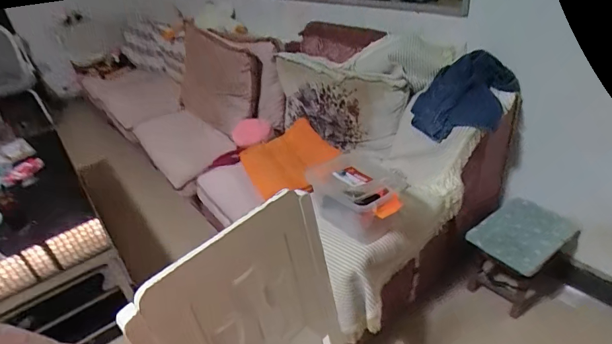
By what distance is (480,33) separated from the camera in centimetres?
143.1

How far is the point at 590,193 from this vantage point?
4.653ft

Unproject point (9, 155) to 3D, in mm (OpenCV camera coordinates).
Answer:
(-1618, -92, 2041)

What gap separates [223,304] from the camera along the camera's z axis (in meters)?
0.64

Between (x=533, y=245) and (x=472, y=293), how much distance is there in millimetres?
361

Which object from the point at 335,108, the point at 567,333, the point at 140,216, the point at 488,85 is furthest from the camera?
the point at 140,216

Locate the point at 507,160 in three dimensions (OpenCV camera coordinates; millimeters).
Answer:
(780, -45, 1445)

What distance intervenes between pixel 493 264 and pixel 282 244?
1.25 metres

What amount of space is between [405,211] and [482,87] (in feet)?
1.68

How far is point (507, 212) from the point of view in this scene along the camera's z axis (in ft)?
4.95

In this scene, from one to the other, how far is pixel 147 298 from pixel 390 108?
117.4 centimetres

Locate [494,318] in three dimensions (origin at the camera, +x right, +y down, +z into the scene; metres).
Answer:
(0.795, 0.617, 1.575)

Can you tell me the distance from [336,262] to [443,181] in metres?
0.49

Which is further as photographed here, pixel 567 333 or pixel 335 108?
pixel 335 108

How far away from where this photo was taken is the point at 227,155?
1957 mm

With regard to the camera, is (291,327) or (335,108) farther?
(335,108)

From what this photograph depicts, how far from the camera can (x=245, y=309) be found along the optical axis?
67.4 cm

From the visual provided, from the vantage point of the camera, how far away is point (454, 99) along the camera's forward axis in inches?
51.58

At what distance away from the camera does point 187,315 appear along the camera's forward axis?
0.61 meters

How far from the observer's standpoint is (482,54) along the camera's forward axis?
129.8 centimetres

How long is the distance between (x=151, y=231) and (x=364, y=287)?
5.352ft

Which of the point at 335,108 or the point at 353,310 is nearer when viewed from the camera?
the point at 353,310

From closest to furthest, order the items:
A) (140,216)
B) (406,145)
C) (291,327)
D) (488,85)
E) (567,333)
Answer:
(291,327)
(567,333)
(488,85)
(406,145)
(140,216)
